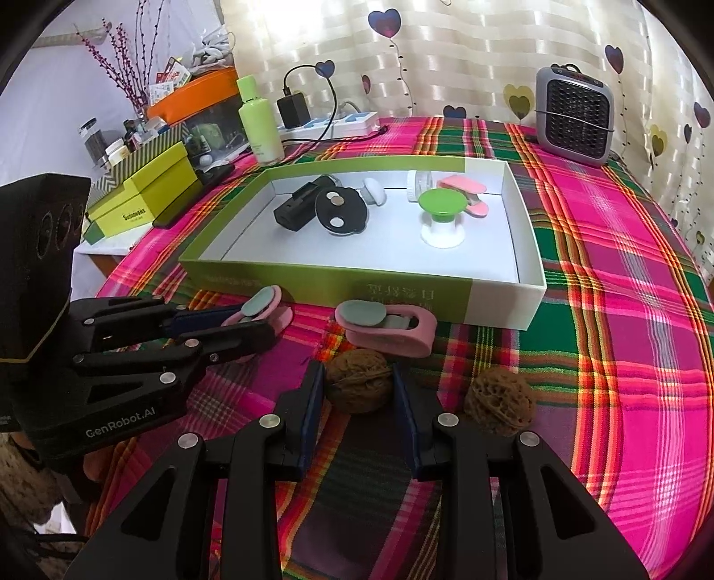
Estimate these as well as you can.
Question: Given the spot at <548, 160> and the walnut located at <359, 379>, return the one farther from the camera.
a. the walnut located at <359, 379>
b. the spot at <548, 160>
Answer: b

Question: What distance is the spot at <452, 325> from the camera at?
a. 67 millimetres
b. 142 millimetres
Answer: b

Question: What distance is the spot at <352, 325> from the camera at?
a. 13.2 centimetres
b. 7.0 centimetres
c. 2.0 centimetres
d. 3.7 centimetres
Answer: a

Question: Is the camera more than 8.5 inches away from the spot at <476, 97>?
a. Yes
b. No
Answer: a

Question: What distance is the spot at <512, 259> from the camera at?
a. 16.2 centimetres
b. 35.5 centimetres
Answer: a

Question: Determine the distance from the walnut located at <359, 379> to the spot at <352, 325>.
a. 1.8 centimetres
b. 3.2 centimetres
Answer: b

